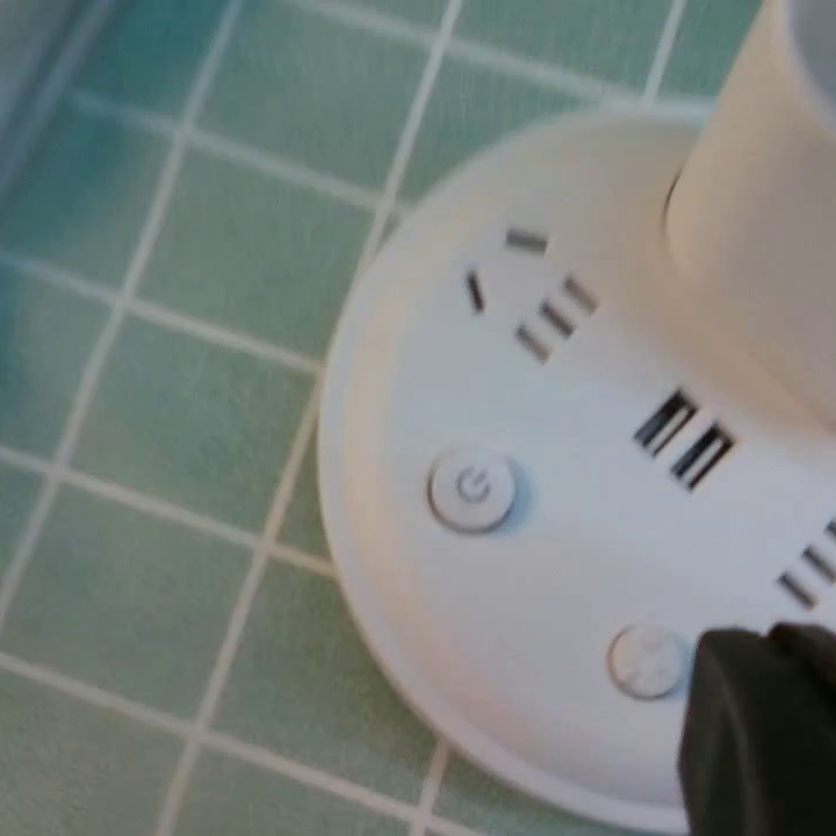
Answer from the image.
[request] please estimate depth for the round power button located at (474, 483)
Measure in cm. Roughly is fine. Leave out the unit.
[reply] 19
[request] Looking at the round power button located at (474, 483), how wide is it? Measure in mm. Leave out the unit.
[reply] 15
